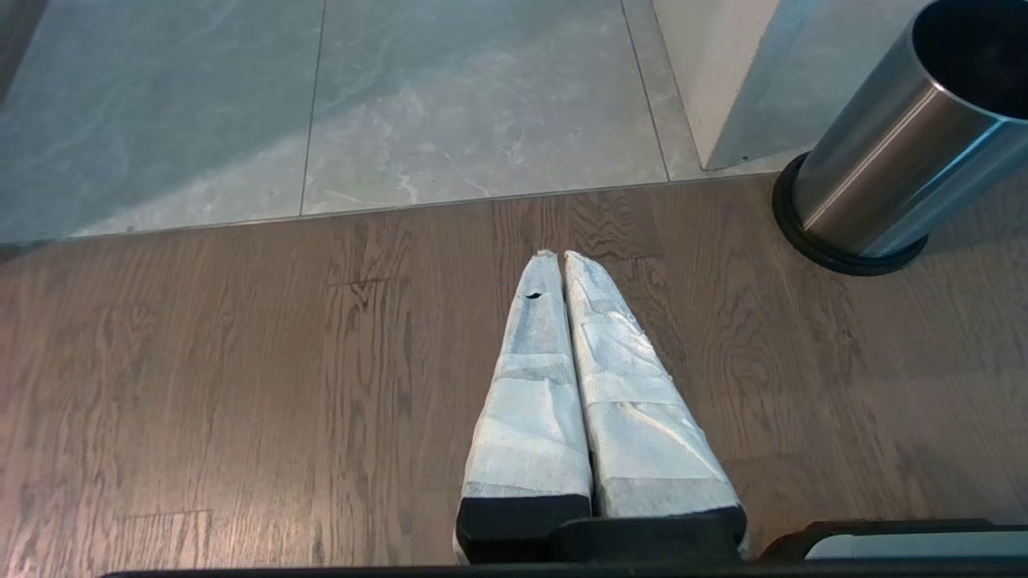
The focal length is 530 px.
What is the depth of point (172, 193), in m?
0.88
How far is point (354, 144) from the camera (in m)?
0.91
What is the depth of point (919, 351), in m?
0.72
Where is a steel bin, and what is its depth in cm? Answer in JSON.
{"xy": [884, 160], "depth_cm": 61.8}
